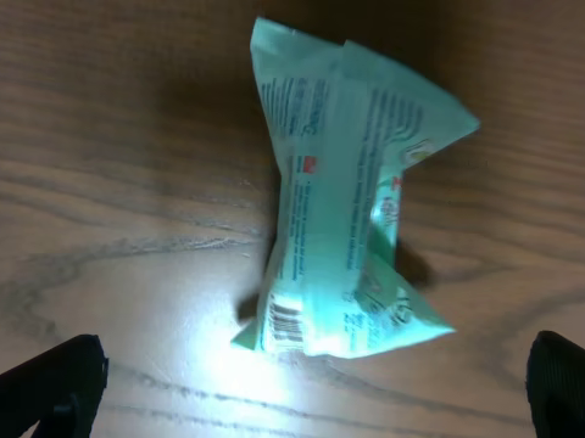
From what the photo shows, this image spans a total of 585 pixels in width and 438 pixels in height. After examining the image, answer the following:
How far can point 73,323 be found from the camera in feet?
0.534

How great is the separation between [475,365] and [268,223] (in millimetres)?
121

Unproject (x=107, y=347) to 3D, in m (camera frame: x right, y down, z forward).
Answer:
(-0.078, 0.054, 0.166)

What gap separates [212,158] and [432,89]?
8.4 cm

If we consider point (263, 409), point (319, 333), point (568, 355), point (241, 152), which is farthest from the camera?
point (263, 409)

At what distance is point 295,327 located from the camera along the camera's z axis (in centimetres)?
13.0

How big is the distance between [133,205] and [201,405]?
0.094m

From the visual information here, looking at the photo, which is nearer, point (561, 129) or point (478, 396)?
point (561, 129)

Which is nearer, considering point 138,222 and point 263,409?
point 138,222

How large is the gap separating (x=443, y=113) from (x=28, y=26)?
0.149 meters

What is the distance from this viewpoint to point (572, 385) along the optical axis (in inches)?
2.98

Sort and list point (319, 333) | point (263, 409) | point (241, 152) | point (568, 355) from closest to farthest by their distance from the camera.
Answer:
point (568, 355), point (319, 333), point (241, 152), point (263, 409)

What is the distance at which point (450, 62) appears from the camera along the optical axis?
0.522 ft

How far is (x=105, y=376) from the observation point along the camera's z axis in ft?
0.318

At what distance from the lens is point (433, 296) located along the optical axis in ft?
0.583

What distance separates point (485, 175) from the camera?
170 millimetres

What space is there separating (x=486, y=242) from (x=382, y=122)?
9.2cm

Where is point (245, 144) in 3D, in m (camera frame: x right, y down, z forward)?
(-0.019, -0.030, 0.156)

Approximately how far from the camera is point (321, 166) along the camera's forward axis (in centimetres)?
11.8

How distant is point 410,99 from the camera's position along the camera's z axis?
0.124 metres

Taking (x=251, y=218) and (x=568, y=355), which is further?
(x=251, y=218)

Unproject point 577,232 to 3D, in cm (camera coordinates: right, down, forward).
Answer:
(13.0, 0.6, 18.0)

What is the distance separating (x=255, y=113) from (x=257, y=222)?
0.043 meters
